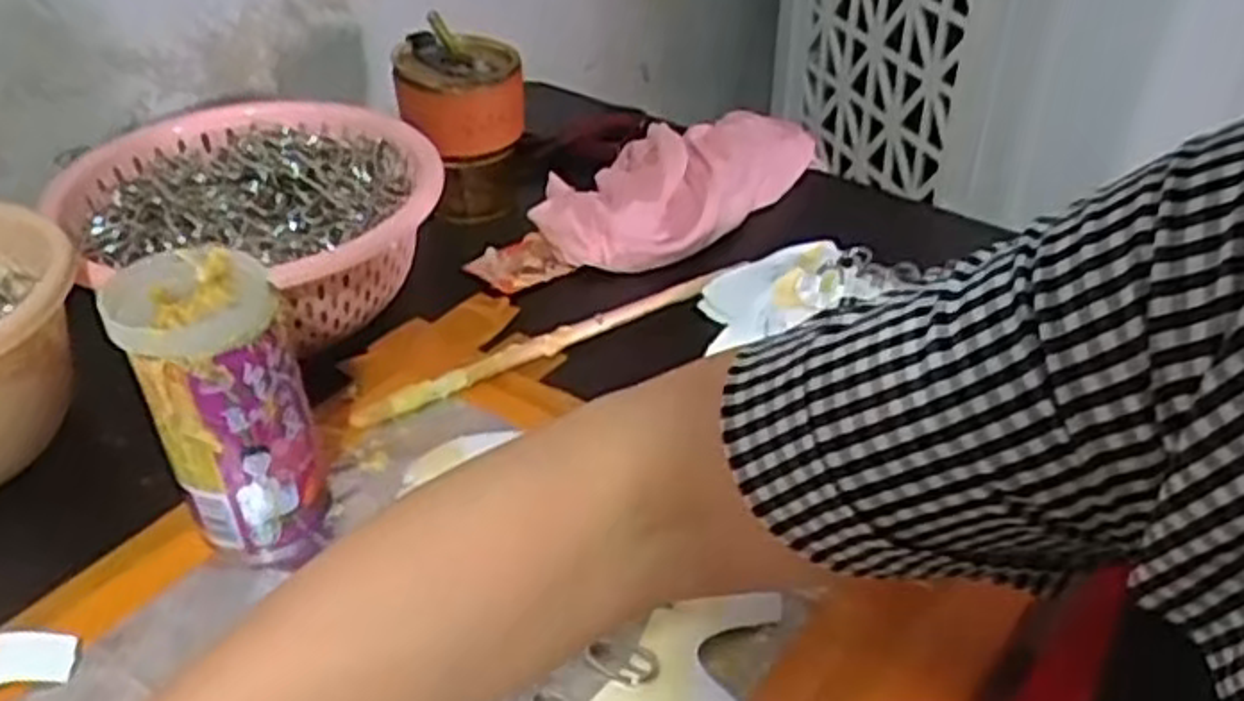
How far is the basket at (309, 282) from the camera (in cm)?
63.6
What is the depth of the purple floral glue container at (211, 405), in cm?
47.7
